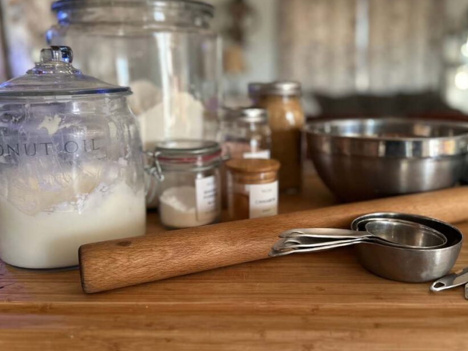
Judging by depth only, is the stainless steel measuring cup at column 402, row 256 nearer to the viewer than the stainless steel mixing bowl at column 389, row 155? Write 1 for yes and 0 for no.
1
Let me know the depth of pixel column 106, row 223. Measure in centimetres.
62.4 cm
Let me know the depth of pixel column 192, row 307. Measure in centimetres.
54.5 cm
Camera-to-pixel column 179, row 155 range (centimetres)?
70.7 cm
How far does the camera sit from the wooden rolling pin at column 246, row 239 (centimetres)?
61.2 cm
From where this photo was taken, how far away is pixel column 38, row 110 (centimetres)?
58.3 cm
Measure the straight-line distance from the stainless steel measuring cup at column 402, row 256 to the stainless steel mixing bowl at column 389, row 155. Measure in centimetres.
20.0 cm
